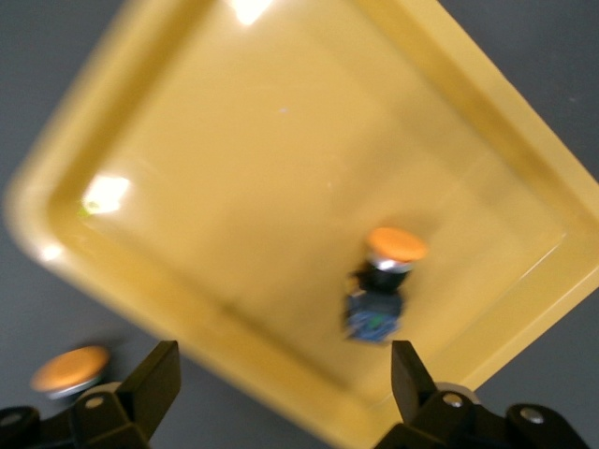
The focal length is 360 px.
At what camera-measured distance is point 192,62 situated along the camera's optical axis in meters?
0.220

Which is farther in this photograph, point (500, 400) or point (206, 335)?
point (500, 400)

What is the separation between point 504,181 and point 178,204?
0.227 m

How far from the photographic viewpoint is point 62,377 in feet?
0.862

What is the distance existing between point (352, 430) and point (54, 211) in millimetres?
272

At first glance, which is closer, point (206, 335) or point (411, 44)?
point (411, 44)

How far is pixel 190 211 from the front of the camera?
251 millimetres

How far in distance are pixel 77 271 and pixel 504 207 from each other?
29.4cm

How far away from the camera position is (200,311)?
0.875 ft

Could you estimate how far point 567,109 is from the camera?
23.9 centimetres

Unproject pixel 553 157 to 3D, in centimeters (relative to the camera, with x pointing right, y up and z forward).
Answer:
(15.6, 4.2, 22.3)

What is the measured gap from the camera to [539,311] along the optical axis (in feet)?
0.849

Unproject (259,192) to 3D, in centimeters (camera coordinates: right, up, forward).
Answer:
(-2.9, 2.3, 24.8)

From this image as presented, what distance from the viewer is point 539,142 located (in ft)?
0.718

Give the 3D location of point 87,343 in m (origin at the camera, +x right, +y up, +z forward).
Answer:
(-0.171, -0.094, 0.286)

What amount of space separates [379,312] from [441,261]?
2.61 inches

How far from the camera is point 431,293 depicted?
0.279 m

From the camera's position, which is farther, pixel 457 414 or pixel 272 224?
pixel 272 224

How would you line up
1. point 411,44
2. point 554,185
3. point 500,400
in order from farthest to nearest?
1. point 500,400
2. point 554,185
3. point 411,44

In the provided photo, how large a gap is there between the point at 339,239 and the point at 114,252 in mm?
158

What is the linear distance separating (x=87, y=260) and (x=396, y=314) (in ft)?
0.679

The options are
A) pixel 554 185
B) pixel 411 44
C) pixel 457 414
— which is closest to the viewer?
pixel 457 414

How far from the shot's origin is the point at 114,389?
0.384 ft
